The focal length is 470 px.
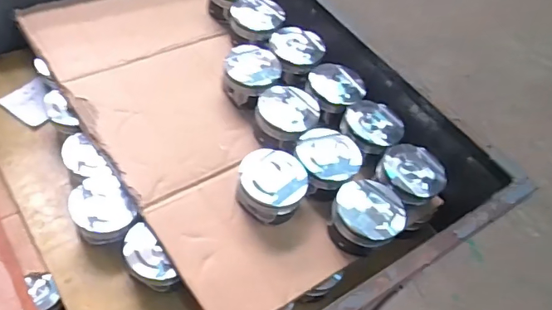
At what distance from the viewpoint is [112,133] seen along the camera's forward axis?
63.9cm

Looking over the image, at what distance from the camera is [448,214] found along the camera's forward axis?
2.205 feet

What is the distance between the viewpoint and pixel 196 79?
0.748m

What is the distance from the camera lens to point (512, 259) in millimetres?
1331

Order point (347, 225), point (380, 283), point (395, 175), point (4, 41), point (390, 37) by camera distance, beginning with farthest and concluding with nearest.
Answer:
1. point (390, 37)
2. point (4, 41)
3. point (395, 175)
4. point (347, 225)
5. point (380, 283)

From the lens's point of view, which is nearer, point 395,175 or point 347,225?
point 347,225

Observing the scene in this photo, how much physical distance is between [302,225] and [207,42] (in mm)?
370

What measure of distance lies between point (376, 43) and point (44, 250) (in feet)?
5.200

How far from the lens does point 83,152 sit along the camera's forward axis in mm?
624

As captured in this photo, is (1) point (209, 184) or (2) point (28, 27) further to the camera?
(2) point (28, 27)

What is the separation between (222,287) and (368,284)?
0.167 meters

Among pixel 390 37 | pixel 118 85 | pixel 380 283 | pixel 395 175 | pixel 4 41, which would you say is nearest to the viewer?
pixel 380 283

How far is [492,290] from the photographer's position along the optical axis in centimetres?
128.3

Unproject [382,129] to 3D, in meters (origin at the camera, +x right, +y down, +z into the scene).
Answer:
(0.147, -0.034, 0.681)

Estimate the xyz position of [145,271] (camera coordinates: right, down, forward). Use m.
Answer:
(-0.159, 0.142, 0.546)

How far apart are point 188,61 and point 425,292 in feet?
2.908

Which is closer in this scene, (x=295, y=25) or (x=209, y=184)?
(x=209, y=184)

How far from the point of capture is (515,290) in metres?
1.288

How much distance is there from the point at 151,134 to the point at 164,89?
9.6 centimetres

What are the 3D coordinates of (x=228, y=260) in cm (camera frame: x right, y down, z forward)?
(-5.8, 12.9, 55.8)

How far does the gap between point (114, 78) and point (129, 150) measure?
5.80 inches

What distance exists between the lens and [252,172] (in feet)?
1.920

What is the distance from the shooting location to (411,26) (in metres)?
1.910
